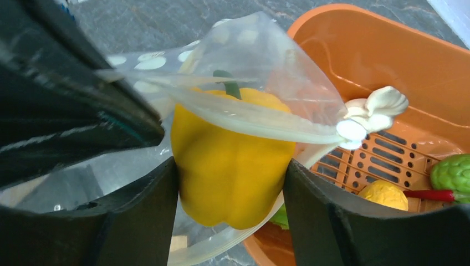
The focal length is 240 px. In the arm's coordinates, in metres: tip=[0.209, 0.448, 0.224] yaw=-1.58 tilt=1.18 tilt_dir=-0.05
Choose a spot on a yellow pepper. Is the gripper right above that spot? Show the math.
Yellow pepper: pixel (232, 163)
Spot straight below the gripper: (231, 160)
Offset right in the picture ≈ -0.003 m
Offset up in the picture ≈ -0.008 m
Picture right, in the arm's axes = (cos(yaw), sin(yaw)) = (cos(-1.58), sin(-1.58)) = (-0.009, -1.000)
Picture up, in the arm's axes = (-sin(yaw), cos(yaw)) = (1.000, -0.009)
Move = offset right · picture right + offset up · picture up = -0.003 · (-0.009, -1.000) + (-0.008) · (1.000, -0.009) = (-0.008, 0.003) m
Target = tip + move = (0.209, 0.448) + (-0.008, 0.003) = (0.201, 0.451) m
Length of the move = √((-0.008)² + 0.003²) = 0.009 m
Lined up (within 0.02 m)? 0.009 < 0.02, so yes
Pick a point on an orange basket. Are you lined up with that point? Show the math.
Orange basket: pixel (372, 54)
Spot straight below the gripper: (231, 160)
Offset right in the picture ≈ 0.184 m
Offset up in the picture ≈ 0.153 m
Picture right, in the arm's axes = (cos(yaw), sin(yaw)) = (cos(-1.58), sin(-1.58)) = (-0.009, -1.000)
Picture up, in the arm's axes = (-sin(yaw), cos(yaw)) = (1.000, -0.009)
Move = offset right · picture right + offset up · picture up = 0.184 · (-0.009, -1.000) + 0.153 · (1.000, -0.009) = (0.151, -0.185) m
Target = tip + move = (0.209, 0.448) + (0.151, -0.185) = (0.360, 0.263) m
Length of the move = √(0.151² + (-0.185)²) = 0.239 m
Lined up (within 0.02 m)? 0.239 ≥ 0.02, so no
